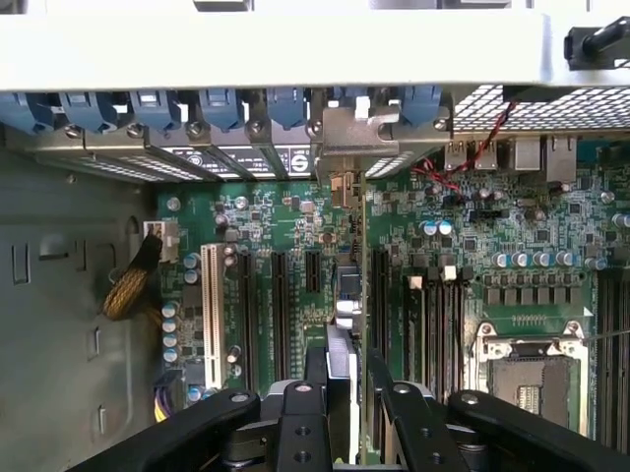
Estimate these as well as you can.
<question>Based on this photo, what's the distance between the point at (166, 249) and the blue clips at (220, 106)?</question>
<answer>12.6cm</answer>
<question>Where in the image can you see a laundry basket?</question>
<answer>I'd need a view that shows the laundry basket, and this one doesn't.</answer>
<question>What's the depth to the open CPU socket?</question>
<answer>24.2cm</answer>
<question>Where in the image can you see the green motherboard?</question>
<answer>(276, 212)</answer>
